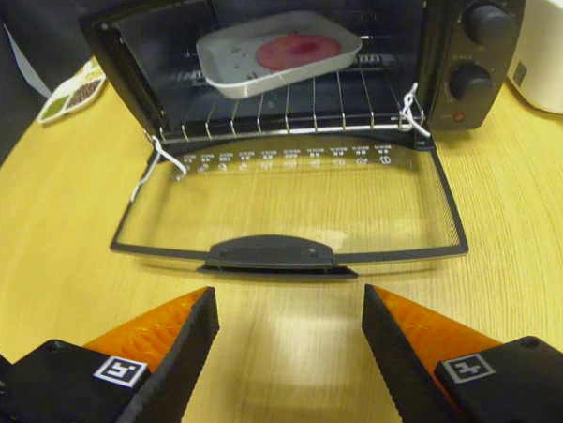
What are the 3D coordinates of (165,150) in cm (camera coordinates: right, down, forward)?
(-11.6, -6.6, 27.7)

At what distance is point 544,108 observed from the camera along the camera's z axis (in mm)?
244

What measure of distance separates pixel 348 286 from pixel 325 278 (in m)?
0.018

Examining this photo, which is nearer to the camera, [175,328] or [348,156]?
[175,328]

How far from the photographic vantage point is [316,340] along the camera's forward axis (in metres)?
0.188

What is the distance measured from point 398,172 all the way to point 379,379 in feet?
0.664

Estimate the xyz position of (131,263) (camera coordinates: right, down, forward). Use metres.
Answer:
(-0.133, 0.057, 0.244)

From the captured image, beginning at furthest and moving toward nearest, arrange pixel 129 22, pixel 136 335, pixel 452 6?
pixel 129 22
pixel 452 6
pixel 136 335

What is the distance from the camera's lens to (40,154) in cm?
36.5

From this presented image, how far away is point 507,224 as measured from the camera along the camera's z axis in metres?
0.208

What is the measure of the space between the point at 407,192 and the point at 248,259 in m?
0.148

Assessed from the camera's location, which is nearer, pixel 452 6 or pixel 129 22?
pixel 452 6

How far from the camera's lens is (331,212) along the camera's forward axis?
0.805ft

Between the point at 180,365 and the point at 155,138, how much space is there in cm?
24.3

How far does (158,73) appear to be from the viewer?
9.94 inches

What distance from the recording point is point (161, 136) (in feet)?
0.891

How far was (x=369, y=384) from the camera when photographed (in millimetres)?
163

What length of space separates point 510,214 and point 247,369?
257 millimetres

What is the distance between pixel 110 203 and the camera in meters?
0.286

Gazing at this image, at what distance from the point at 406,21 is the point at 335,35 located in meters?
0.127

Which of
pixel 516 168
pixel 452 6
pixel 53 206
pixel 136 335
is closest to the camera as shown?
pixel 136 335

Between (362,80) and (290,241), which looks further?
(362,80)

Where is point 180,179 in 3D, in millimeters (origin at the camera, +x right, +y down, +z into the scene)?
(-103, -35, 292)
